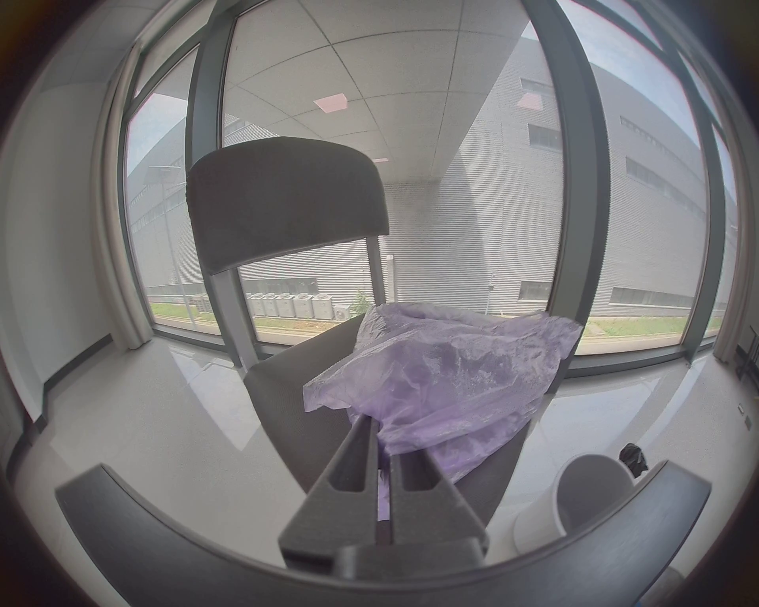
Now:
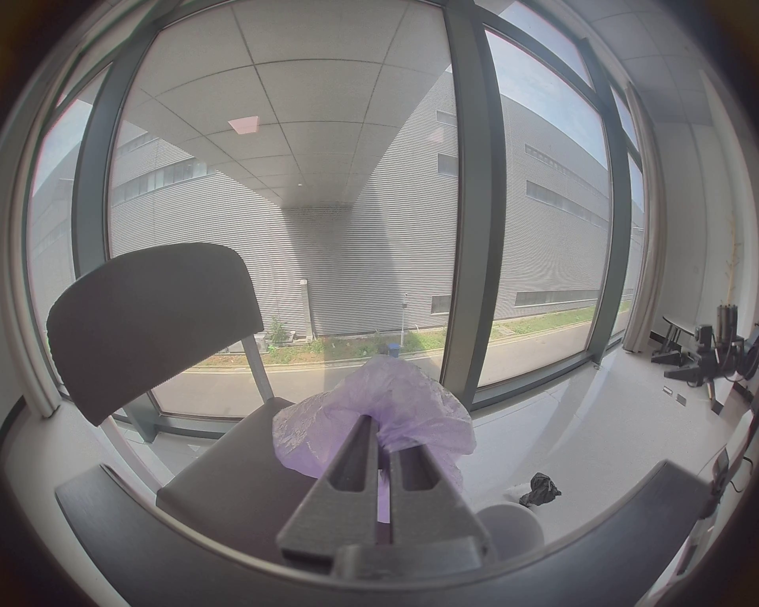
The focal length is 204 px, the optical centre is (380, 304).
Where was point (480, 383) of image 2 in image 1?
[577, 352]
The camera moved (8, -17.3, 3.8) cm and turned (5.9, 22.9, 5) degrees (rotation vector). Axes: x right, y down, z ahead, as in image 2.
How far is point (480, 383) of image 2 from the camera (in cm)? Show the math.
In image 1: (577, 352)
Lens distortion: too large to triangulate
Estimated depth ≈ 95.8 cm
